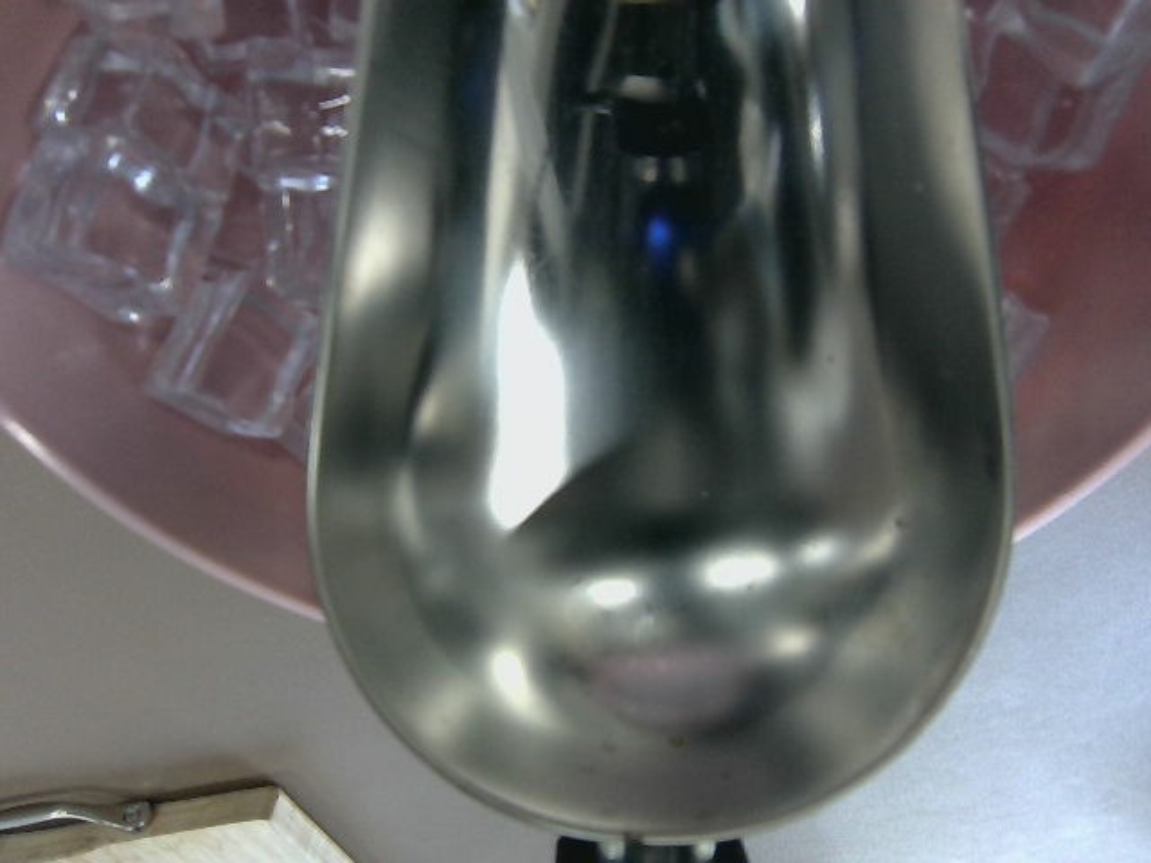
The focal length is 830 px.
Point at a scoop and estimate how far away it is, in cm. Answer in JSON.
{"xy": [660, 453], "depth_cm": 13.8}
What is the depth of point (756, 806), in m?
0.130
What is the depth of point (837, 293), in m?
0.131
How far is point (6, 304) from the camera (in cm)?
13.1
